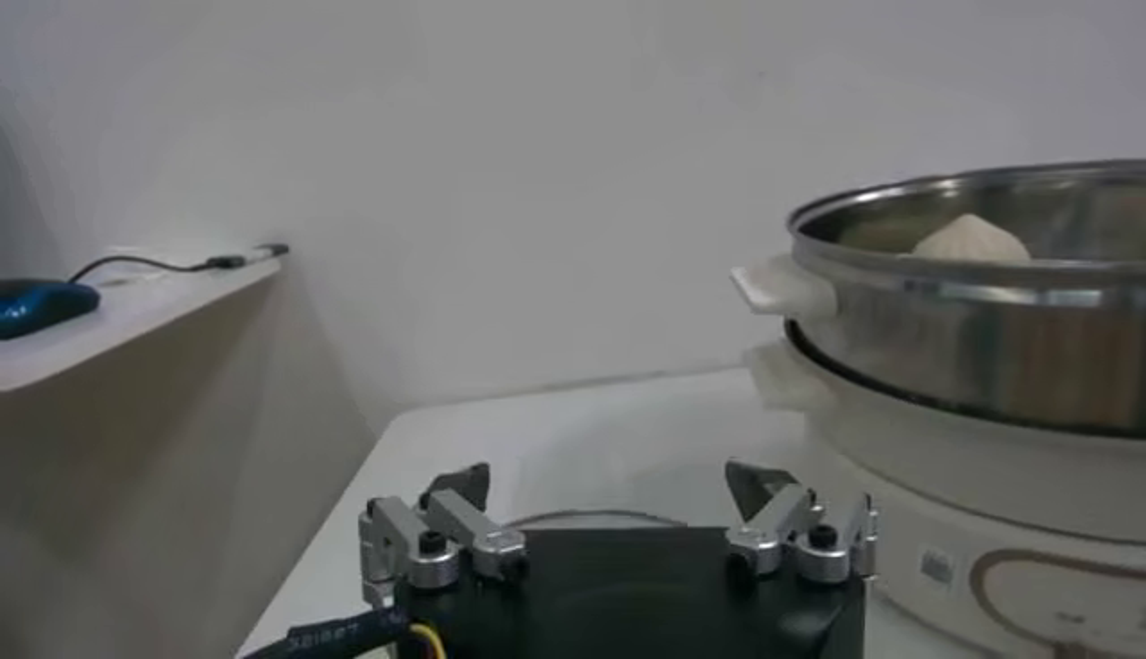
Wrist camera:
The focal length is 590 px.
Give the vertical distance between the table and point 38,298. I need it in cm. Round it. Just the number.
23
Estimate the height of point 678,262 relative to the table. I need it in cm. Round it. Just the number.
13
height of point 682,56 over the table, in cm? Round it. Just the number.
34
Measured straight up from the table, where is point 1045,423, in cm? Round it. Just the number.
15
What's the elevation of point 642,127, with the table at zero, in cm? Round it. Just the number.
28
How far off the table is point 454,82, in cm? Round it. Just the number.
35
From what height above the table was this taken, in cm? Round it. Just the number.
30
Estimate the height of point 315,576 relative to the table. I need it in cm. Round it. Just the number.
0
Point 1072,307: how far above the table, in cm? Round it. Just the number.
20
